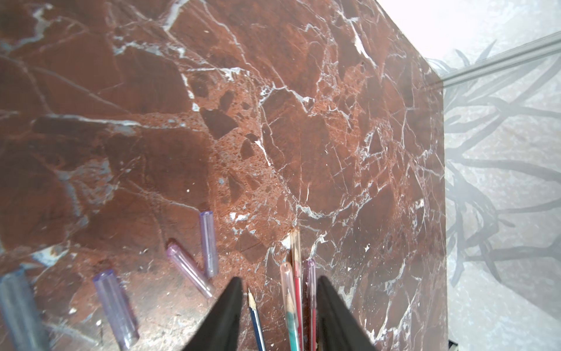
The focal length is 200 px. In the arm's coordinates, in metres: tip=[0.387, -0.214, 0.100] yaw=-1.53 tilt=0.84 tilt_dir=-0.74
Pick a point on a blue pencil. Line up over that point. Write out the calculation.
Blue pencil: pixel (254, 313)
Spot straight below the gripper: (218, 249)
Gap right in the image ≈ 0.037 m
Gap up in the image ≈ -0.060 m
Image right, in the arm's axes = (cos(yaw), sin(yaw)) = (cos(-1.53), sin(-1.53)) = (0.041, -0.999)
Image up, in the arm's axes = (-sin(yaw), cos(yaw)) = (0.999, 0.041)
Move = gap right * image right + gap up * image up = 0.037 * (0.041, -0.999) + (-0.060) * (0.999, 0.041) = (-0.058, -0.039) m
Target = tip + move = (0.387, -0.214) + (-0.058, -0.039) = (0.329, -0.253) m
Length of the move = sqrt((-0.058)^2 + (-0.039)^2) = 0.070 m
Already lined up (within 0.02 m)? 0.070 >= 0.02, so no
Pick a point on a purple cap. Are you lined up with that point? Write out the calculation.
Purple cap: pixel (110, 291)
Spot straight below the gripper: (218, 249)
Gap right in the image ≈ -0.066 m
Gap up in the image ≈ -0.013 m
Image right, in the arm's axes = (cos(yaw), sin(yaw)) = (cos(-1.53), sin(-1.53)) = (0.041, -0.999)
Image up, in the arm's axes = (-sin(yaw), cos(yaw)) = (0.999, 0.041)
Move = gap right * image right + gap up * image up = -0.066 * (0.041, -0.999) + (-0.013) * (0.999, 0.041) = (-0.016, 0.065) m
Target = tip + move = (0.387, -0.214) + (-0.016, 0.065) = (0.371, -0.149) m
Length of the move = sqrt((-0.016)^2 + 0.065^2) = 0.067 m
Lined up (within 0.02 m)? 0.067 >= 0.02, so no
